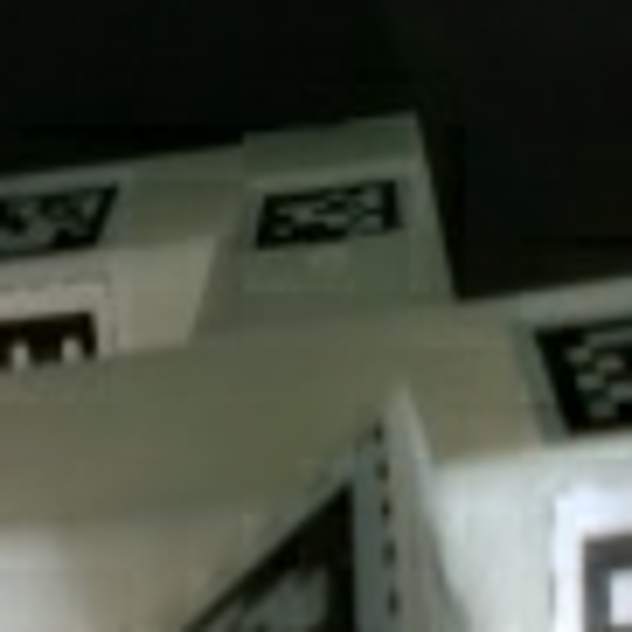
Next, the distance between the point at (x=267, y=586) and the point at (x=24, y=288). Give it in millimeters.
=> 89 millimeters
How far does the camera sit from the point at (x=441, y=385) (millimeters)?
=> 108 millimeters
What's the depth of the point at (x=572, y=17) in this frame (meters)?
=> 0.188 meters
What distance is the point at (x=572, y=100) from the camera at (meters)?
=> 0.190 meters
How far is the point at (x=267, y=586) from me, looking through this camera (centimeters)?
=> 8.6 centimeters
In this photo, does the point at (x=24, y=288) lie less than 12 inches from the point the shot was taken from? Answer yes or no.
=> yes
